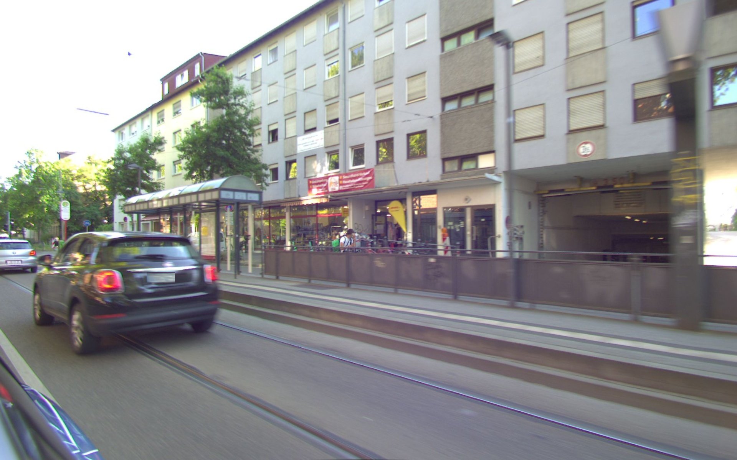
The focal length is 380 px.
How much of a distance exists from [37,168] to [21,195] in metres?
4.26

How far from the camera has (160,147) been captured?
112ft

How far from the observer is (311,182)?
71.5 feet

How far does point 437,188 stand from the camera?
17.3m

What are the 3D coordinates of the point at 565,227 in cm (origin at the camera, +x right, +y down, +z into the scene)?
(1222, -8, 2302)

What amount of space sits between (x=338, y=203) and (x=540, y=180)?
37.7 ft

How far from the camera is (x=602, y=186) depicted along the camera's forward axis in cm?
1724

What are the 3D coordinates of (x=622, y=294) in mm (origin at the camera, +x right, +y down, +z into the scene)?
(3764, 923, 5557)

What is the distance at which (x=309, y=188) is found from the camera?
72.2ft

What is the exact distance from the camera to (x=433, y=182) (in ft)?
59.6

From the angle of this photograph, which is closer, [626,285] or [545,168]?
[626,285]

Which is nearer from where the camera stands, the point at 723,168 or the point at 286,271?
the point at 286,271

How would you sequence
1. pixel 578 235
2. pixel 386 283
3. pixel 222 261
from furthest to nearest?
pixel 578 235 > pixel 386 283 > pixel 222 261

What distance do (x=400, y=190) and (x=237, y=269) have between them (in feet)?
43.7

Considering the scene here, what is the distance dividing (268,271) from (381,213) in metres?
12.5

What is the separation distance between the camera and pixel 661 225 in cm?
3205

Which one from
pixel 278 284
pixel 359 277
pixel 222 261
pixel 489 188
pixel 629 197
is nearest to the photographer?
pixel 222 261

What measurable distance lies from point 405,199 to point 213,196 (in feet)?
41.6

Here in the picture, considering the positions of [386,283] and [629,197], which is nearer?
[386,283]

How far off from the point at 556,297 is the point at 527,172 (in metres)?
11.2

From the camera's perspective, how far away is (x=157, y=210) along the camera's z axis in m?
14.1

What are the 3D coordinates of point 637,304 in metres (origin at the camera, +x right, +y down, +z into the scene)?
(3.90, 1.05, 5.43)

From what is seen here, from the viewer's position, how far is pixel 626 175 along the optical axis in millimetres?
16779
